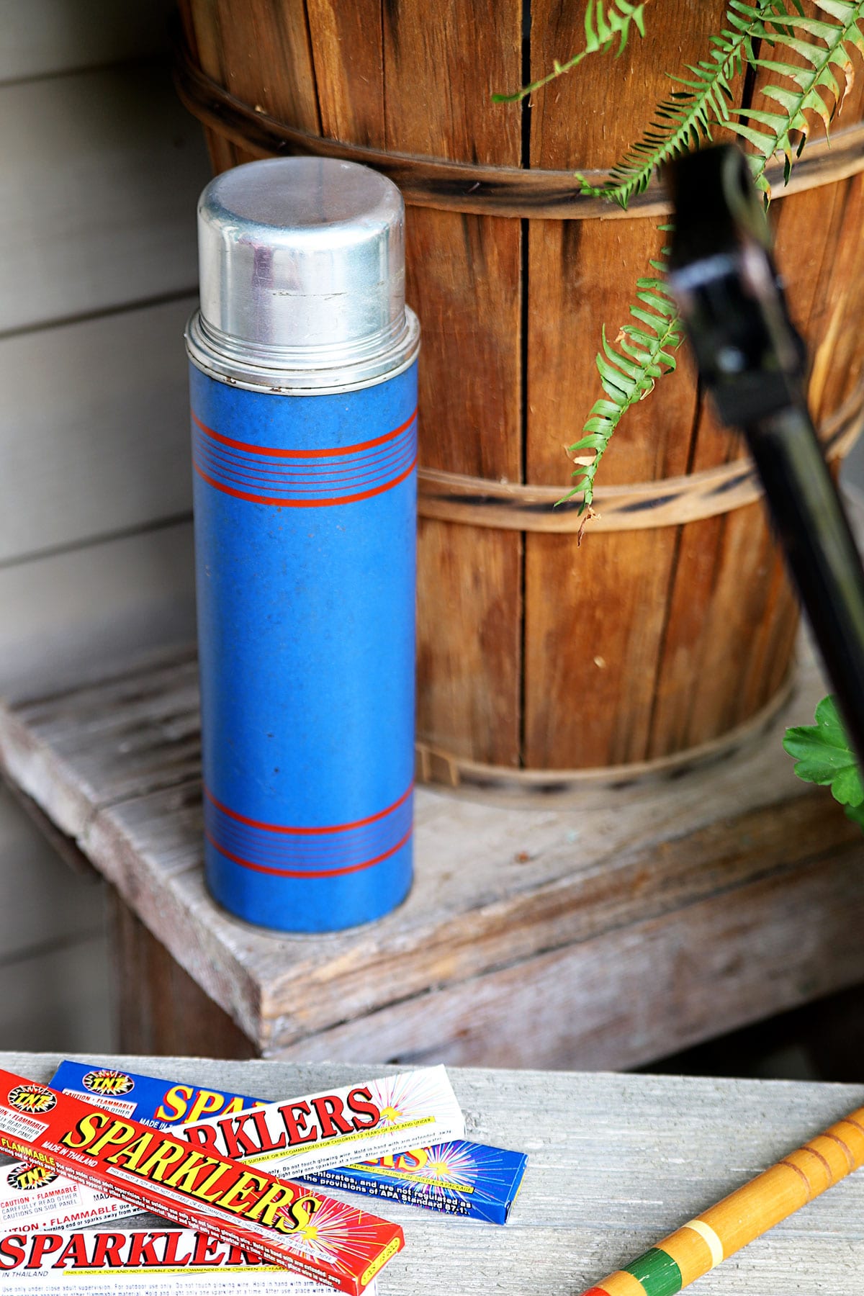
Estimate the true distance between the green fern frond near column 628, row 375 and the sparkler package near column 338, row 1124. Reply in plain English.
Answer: The actual distance between the green fern frond near column 628, row 375 and the sparkler package near column 338, row 1124 is close to 32.7cm.
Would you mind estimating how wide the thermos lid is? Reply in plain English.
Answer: In reality, the thermos lid is 8.4cm wide.
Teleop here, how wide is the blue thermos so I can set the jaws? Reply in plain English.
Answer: Edge to edge, the blue thermos spans 9.6cm.
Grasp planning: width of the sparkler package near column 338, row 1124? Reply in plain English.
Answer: The span of the sparkler package near column 338, row 1124 from edge to edge is 3.0cm.
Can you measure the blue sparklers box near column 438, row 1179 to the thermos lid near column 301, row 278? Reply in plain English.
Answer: The 3D distance between the blue sparklers box near column 438, row 1179 and the thermos lid near column 301, row 278 comes to 36.6cm.
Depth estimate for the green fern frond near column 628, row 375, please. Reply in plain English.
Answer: Relative to the camera, the green fern frond near column 628, row 375 sits at a depth of 88.7cm.
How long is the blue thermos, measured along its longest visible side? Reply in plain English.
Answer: Taking its longest dimension, the blue thermos measures about 34.1cm.
